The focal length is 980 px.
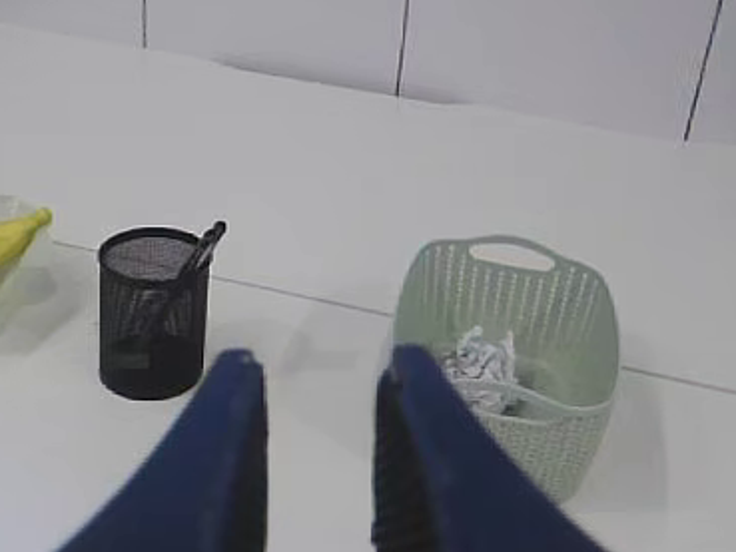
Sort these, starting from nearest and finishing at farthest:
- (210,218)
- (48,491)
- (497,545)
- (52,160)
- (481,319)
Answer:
(497,545), (48,491), (481,319), (210,218), (52,160)

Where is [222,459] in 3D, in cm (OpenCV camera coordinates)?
(-1.3, 1.7, 9.1)

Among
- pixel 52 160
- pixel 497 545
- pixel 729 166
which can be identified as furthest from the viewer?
pixel 729 166

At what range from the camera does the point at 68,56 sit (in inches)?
55.20

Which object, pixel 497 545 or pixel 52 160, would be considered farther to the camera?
pixel 52 160

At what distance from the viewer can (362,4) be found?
1326 millimetres

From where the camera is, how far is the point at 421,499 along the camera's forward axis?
0.09m

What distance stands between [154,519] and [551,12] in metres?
1.26

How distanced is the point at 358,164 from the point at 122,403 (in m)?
0.51

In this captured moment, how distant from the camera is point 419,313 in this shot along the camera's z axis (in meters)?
0.80

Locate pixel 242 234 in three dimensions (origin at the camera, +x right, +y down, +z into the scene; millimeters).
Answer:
(-126, -42, 981)

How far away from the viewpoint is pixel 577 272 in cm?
79.5

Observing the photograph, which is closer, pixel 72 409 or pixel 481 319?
pixel 72 409

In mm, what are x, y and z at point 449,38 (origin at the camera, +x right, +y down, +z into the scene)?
(112, -323, 1316)

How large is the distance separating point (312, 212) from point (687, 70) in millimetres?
557

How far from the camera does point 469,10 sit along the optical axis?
1288 mm

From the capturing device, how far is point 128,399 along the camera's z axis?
733 mm

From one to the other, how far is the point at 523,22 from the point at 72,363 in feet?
2.58

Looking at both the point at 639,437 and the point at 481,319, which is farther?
the point at 481,319

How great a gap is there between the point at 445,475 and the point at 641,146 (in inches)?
49.64

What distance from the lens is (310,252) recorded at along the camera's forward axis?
3.154ft

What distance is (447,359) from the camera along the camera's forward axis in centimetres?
79.6

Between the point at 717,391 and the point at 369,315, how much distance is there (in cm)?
28.9
